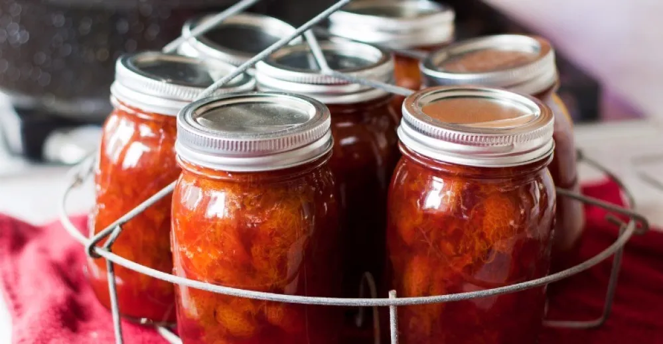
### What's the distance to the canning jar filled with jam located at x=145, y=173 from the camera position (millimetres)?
539 mm

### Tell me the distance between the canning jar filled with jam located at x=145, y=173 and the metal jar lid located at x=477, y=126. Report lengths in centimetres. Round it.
17 cm

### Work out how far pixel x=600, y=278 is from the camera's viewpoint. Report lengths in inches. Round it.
25 in

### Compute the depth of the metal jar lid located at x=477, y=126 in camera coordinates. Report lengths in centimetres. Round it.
49 cm

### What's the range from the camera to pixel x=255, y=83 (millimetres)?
557 mm

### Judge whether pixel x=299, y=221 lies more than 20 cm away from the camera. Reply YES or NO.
YES

